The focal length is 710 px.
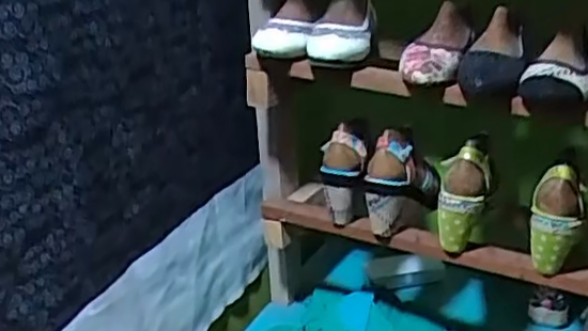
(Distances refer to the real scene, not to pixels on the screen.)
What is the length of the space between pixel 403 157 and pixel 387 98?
0.286ft

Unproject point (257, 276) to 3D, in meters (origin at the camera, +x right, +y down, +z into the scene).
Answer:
(-0.071, 0.212, 1.364)

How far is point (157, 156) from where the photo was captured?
3.347ft

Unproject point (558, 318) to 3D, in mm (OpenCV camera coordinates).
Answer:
(477, 277, 1264)

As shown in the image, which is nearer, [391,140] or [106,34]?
[106,34]

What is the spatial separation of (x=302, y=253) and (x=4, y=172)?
70.8 cm

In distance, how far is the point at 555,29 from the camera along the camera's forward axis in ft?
3.183

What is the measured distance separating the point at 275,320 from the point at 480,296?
1.307 feet

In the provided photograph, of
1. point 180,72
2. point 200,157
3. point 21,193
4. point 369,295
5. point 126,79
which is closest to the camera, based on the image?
point 21,193

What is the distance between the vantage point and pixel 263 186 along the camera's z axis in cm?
128.7

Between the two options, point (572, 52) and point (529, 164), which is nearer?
point (572, 52)

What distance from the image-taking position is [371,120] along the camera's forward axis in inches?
46.62

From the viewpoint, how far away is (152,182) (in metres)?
1.024

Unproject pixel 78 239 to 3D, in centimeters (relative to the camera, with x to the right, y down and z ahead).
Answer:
(-27.2, 9.4, 90.6)

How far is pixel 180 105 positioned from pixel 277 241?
0.286m

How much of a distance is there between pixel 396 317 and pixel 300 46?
0.515 meters

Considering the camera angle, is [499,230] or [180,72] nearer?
[180,72]

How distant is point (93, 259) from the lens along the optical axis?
0.936m

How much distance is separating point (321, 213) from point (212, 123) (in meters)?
0.219

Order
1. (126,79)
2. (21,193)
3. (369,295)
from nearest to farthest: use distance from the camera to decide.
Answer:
1. (21,193)
2. (126,79)
3. (369,295)

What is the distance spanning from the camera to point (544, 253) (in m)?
0.957

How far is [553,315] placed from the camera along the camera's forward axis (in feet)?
4.162

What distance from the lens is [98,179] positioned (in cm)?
91.3
